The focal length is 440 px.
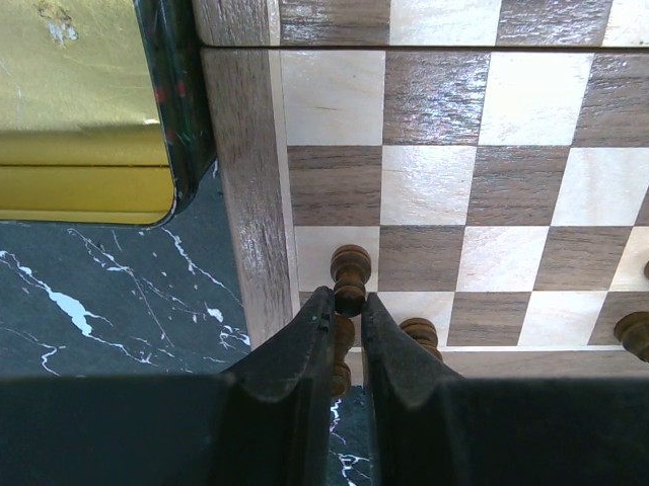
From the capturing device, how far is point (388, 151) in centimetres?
14.1

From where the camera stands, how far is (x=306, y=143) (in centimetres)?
14.1

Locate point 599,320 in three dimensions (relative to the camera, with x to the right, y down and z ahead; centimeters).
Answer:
(11.4, 3.2, 17.3)

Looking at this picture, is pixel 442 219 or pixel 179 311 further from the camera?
pixel 179 311

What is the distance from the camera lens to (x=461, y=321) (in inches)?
6.96

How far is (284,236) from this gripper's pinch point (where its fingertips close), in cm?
3.3

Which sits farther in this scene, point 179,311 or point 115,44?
point 179,311

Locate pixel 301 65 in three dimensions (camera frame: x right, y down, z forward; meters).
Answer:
(-0.006, -0.052, 0.129)

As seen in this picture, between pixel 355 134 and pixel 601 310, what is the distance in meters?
0.12

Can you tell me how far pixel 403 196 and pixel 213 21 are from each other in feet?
0.26

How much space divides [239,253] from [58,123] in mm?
81

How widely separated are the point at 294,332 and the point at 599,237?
0.12m

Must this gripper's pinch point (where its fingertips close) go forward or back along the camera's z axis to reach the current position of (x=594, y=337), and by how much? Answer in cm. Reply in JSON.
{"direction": "forward", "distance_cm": 2.9}

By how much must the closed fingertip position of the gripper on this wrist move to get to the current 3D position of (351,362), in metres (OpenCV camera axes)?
(0.004, 0.034, 0.044)

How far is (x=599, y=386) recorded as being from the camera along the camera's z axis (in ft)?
0.10

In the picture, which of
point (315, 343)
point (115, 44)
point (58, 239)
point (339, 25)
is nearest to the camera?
point (315, 343)

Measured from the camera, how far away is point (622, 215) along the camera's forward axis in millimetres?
148

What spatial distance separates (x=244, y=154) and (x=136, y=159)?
0.05 metres

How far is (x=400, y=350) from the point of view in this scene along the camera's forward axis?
0.296ft

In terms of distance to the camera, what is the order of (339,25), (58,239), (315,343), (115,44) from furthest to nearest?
(58,239) > (115,44) > (339,25) > (315,343)

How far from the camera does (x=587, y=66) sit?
0.406ft

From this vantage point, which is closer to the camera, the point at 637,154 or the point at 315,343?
the point at 315,343

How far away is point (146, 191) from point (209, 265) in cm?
5.8

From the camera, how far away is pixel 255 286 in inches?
6.80

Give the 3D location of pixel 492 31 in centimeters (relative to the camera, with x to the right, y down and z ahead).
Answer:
(4.8, -6.0, 12.1)

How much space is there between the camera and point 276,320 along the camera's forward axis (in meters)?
0.18

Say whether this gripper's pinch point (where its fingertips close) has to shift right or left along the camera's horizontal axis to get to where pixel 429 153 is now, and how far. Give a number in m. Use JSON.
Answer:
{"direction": "right", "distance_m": 0.026}
